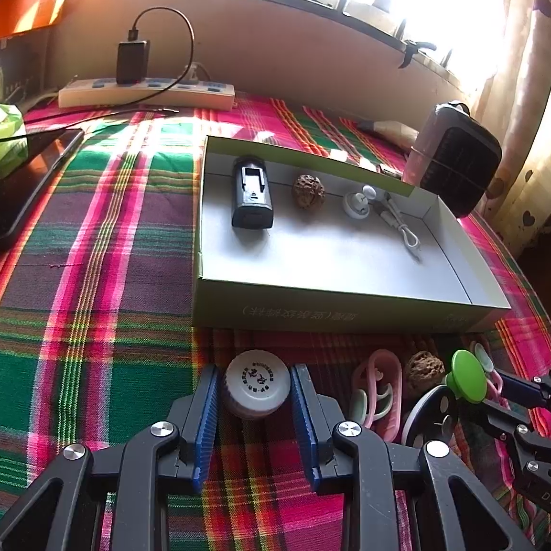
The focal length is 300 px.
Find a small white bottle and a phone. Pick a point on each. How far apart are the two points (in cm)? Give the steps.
Small white bottle: at (255, 385), depth ≈ 11.2 cm
Phone: at (11, 193), depth ≈ 15.9 cm
Difference across the image ≈ 22.1 cm
Depth difference = 15.9 - 11.2 = 4.7 cm
Total distance = sqrt(difference across the image^2 + depth difference^2) = sqrt(22.1^2 + 4.7^2) = 22.6 cm
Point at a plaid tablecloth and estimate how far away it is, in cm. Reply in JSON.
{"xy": [63, 284], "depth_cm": 13.6}
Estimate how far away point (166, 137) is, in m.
0.253
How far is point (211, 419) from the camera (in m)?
0.091
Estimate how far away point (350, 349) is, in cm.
15.5
